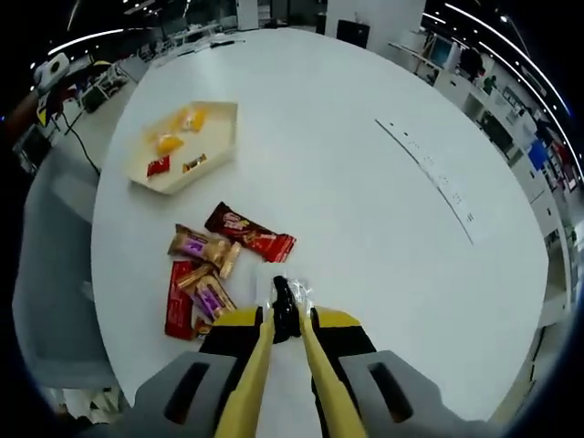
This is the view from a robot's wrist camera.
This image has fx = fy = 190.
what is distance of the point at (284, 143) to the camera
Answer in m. 0.274m
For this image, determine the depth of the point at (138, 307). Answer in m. 0.164m
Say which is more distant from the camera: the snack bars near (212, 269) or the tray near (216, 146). the tray
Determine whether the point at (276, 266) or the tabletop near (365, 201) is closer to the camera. the point at (276, 266)
